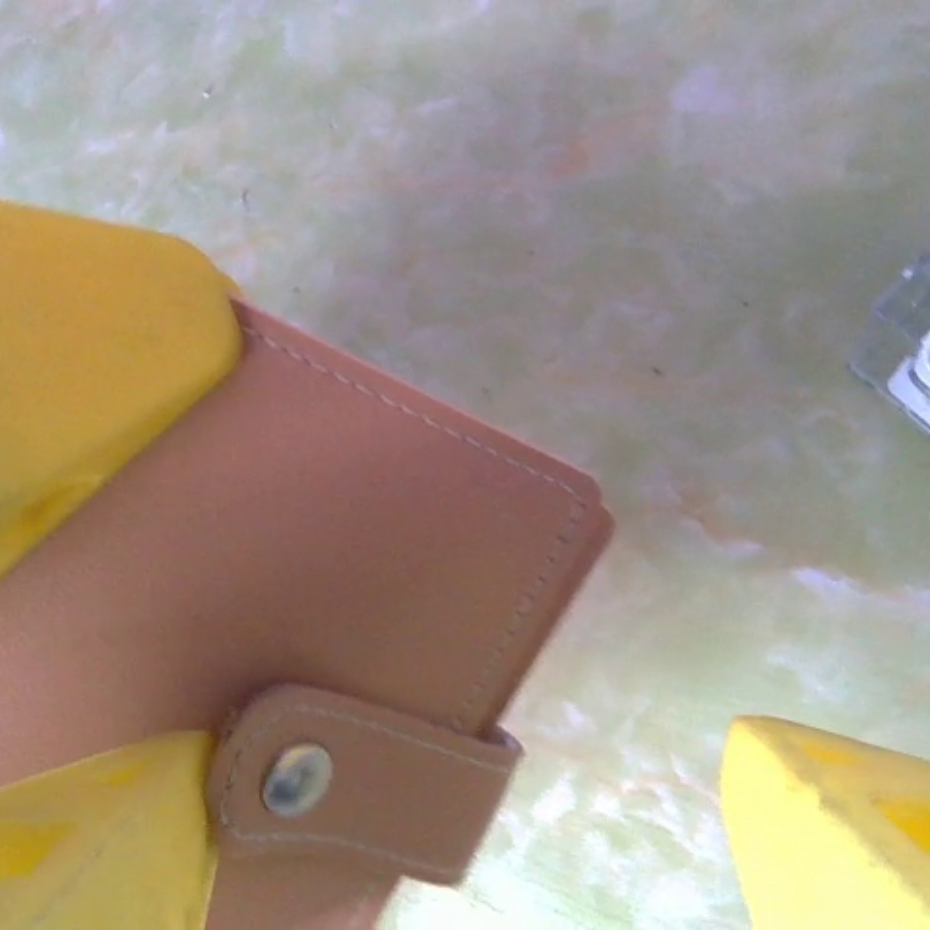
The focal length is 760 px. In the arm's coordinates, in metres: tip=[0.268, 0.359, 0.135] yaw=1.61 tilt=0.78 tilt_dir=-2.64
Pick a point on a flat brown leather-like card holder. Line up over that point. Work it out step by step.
Flat brown leather-like card holder: pixel (376, 564)
Going straight down, the gripper lands at: (476, 760)
Offset right in the picture ≈ -0.007 m
Offset up in the picture ≈ 0.023 m
Picture right, in the arm's axes = (cos(yaw), sin(yaw)) = (cos(1.61), sin(1.61)) = (-0.039, 0.999)
Picture up, in the arm's axes = (-sin(yaw), cos(yaw)) = (-0.999, -0.039)
Move = offset right · picture right + offset up · picture up = -0.007 · (-0.039, 0.999) + 0.023 · (-0.999, -0.039) = (-0.023, -0.008) m
Goal = tip + move = (0.268, 0.359) + (-0.023, -0.008) = (0.245, 0.351) m
Distance to move = √((-0.023)² + (-0.008)²) = 0.024 m
Lined up before the move (within 0.02 m)? 0.024 ≥ 0.02, so no
